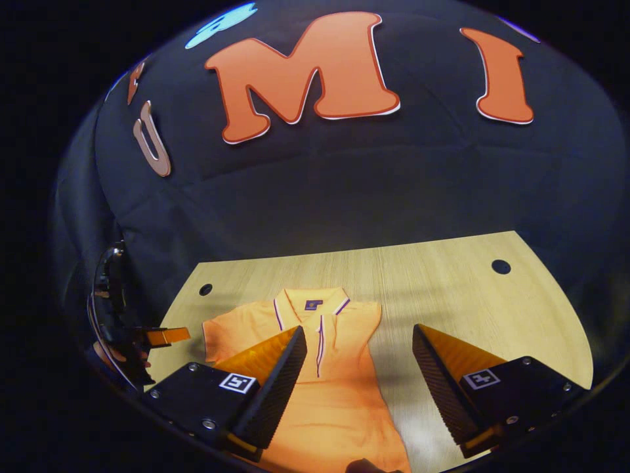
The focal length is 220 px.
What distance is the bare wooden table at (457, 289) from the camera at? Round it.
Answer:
Looks like 14in.
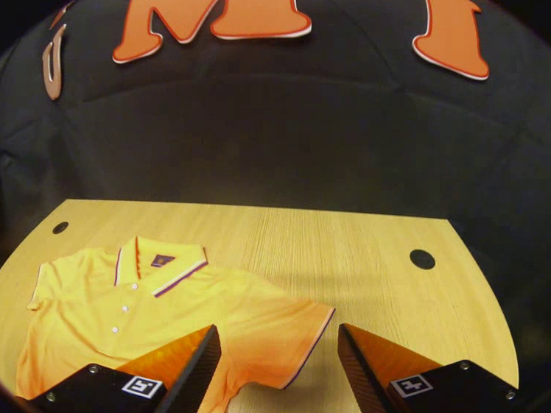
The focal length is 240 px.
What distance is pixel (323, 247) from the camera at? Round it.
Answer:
Looks like 15in.
